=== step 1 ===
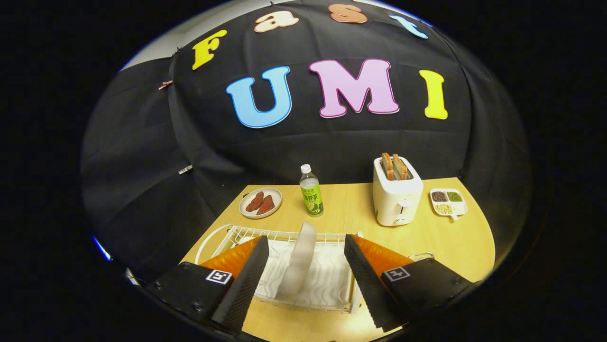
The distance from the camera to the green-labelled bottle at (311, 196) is 47.9 cm.
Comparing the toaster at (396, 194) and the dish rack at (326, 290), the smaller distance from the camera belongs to the dish rack.
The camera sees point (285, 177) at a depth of 77.2 cm.
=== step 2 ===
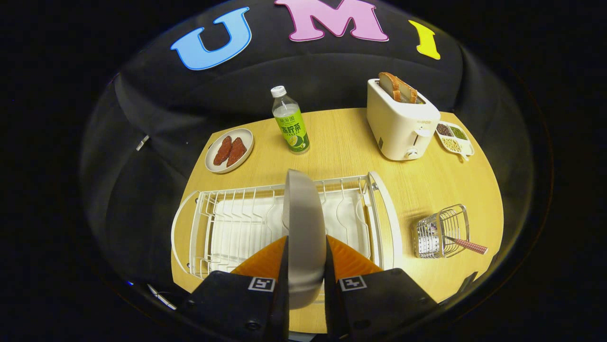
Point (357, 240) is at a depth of 26.4 cm.
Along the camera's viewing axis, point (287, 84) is 43.7 cm out.
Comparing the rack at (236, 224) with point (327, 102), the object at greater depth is point (327, 102).
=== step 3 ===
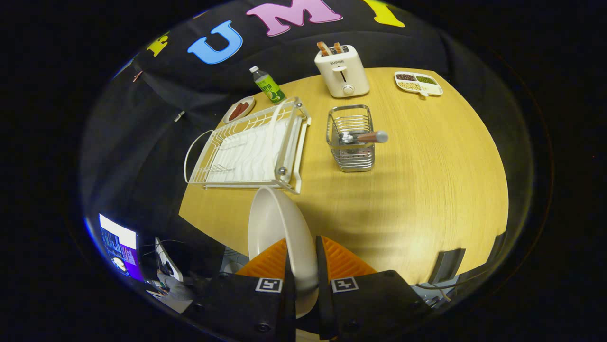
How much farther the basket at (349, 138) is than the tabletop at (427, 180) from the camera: 8.2 cm.
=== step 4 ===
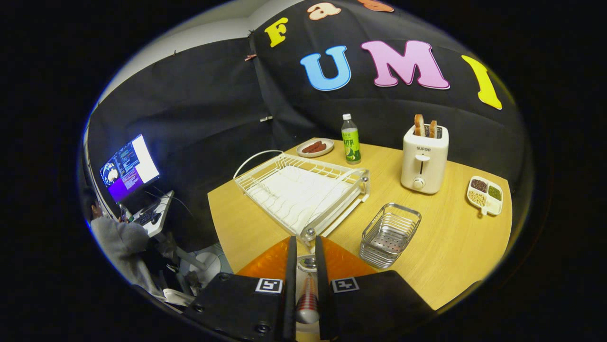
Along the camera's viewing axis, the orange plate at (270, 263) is 8.9 cm out.
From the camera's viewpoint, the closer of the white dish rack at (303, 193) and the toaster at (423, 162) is the toaster.
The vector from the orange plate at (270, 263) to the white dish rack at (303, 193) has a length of 40.2 cm.
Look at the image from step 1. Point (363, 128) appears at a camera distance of 57.8 cm.
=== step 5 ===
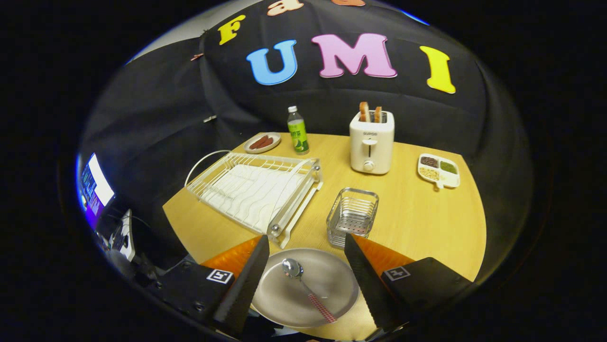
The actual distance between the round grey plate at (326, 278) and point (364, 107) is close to 49.1 cm.
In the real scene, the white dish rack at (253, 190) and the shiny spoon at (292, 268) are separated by 30.2 cm, point to point.
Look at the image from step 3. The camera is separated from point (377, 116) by 33.9 cm.
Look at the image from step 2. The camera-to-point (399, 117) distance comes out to 23.3 cm.
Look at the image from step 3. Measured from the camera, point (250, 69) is 37.5 cm away.
